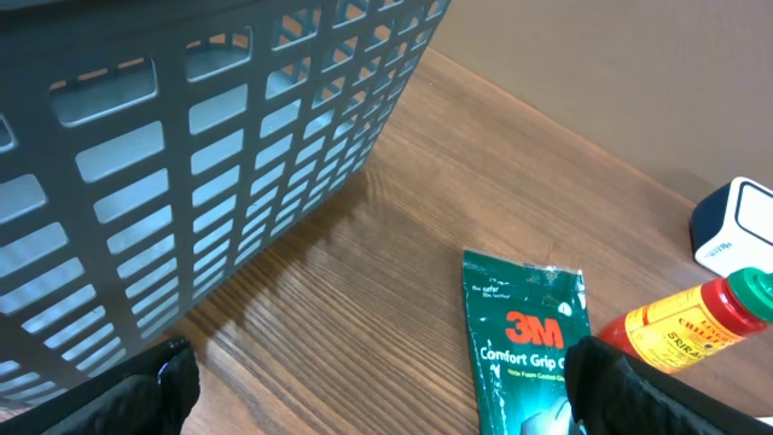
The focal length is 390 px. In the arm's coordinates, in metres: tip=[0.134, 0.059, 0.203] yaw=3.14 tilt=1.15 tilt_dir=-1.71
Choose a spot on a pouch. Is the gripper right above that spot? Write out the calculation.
Pouch: pixel (524, 351)
Going straight down, the gripper lands: below the picture
Error right in the picture ≈ 0.193 m
Error up in the picture ≈ 0.093 m
Picture right, in the arm's axes = (cos(yaw), sin(yaw)) = (cos(3.14), sin(3.14)) = (-1.000, 0.002)
Picture up, in the arm's axes = (-sin(yaw), cos(yaw)) = (-0.002, -1.000)
Move = error right × picture right + error up × picture up = 0.193 × (-1.000, 0.002) + 0.093 × (-0.002, -1.000) = (-0.193, -0.093) m
New position = tip + move = (0.134, 0.059) + (-0.193, -0.093) = (-0.059, -0.034) m
Distance to move = √((-0.193)² + (-0.093)²) = 0.214 m
Lined up (within 0.02 m)? 0.214 ≥ 0.02, so no
